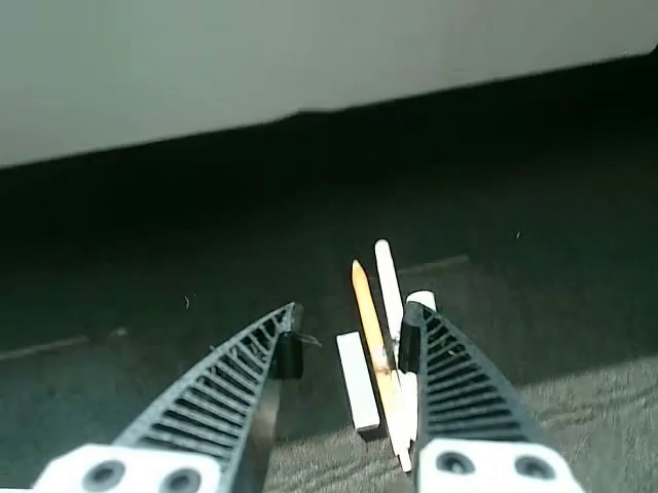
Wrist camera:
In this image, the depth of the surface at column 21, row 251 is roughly 365 mm.
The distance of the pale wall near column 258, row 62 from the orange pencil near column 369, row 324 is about 221 mm.
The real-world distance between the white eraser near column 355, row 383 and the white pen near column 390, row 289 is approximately 70 mm.
